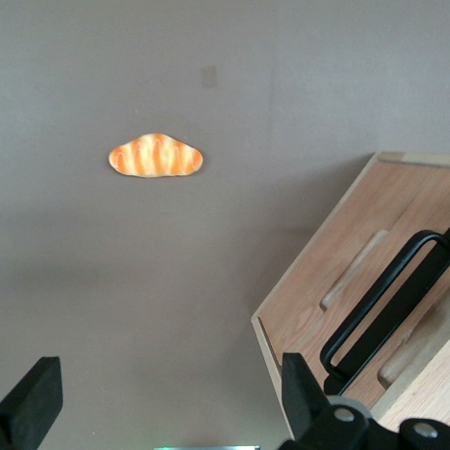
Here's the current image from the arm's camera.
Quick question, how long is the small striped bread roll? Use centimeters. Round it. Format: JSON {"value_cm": 13}
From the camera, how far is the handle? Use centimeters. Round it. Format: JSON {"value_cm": 36}
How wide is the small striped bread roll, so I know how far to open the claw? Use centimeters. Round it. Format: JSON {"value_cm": 6}
